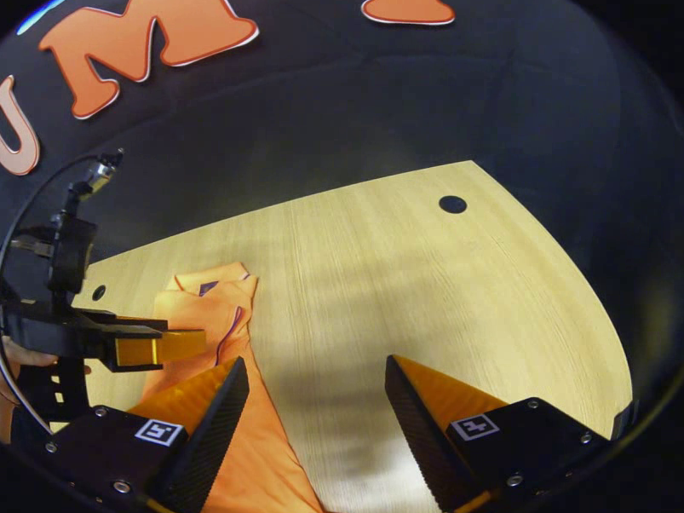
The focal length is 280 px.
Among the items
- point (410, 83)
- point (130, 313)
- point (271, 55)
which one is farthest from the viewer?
point (130, 313)

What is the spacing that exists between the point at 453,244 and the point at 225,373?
0.39m

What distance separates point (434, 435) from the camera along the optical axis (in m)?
0.07

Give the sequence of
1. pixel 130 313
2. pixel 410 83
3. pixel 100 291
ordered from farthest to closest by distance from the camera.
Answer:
1. pixel 100 291
2. pixel 130 313
3. pixel 410 83

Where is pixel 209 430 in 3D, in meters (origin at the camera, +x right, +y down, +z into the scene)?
(-0.046, 0.075, 0.074)

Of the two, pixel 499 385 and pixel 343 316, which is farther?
pixel 343 316

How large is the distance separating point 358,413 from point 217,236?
476 millimetres

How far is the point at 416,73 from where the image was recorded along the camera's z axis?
1.139 feet

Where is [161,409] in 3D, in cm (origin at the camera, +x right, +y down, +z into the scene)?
(-7.0, 7.2, 7.6)

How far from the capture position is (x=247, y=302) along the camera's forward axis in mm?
397

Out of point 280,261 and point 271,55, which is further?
point 280,261

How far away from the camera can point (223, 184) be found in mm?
495

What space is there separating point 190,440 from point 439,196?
54.6 cm

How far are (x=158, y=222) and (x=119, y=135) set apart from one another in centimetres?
27.2

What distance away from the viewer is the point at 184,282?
17.88 inches

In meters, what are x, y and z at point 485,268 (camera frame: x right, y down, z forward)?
(0.217, 0.020, 0.373)

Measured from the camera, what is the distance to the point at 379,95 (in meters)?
0.38

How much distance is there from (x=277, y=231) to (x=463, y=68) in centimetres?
50.9

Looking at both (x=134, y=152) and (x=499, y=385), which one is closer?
(x=499, y=385)

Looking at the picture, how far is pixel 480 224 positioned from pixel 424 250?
0.13 meters

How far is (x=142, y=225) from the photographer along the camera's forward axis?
52.4 cm

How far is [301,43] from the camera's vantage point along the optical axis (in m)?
0.28

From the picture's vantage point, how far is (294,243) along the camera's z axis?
488 millimetres
